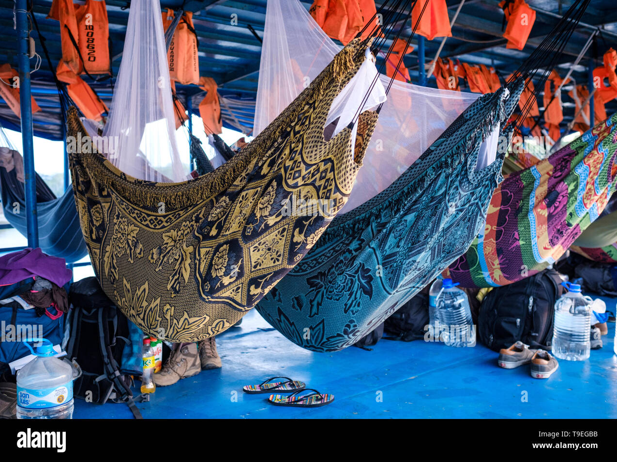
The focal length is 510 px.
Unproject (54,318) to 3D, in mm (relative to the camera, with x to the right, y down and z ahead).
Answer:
(-983, 338, 1985)

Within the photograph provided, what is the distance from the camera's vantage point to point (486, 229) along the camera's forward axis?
2.44 meters

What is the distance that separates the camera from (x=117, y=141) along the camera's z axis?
2.03 m

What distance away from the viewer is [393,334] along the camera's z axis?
311 centimetres

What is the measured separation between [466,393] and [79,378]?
5.39ft

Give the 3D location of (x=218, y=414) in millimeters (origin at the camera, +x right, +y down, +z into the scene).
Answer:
(-358, 729, 2032)

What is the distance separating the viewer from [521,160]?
3.97 m

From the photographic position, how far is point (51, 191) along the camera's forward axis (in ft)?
11.9

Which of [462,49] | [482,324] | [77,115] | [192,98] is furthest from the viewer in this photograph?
[192,98]

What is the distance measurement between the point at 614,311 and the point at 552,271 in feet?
3.54

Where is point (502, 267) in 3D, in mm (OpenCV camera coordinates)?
(902, 170, 2397)

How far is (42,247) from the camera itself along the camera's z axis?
130 inches

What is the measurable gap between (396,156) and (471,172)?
51 centimetres

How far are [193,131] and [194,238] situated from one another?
14.7 ft

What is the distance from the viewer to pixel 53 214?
2995 mm

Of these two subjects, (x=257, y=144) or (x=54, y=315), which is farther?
(x=54, y=315)

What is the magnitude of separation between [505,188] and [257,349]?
1.58m

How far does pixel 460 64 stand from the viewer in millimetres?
4843

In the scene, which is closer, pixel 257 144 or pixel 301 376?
pixel 257 144

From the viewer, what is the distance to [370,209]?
5.62 feet

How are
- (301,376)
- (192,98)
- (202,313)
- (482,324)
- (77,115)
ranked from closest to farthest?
(202,313), (77,115), (301,376), (482,324), (192,98)

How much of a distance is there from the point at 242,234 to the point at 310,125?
0.33m

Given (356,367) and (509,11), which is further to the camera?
(509,11)
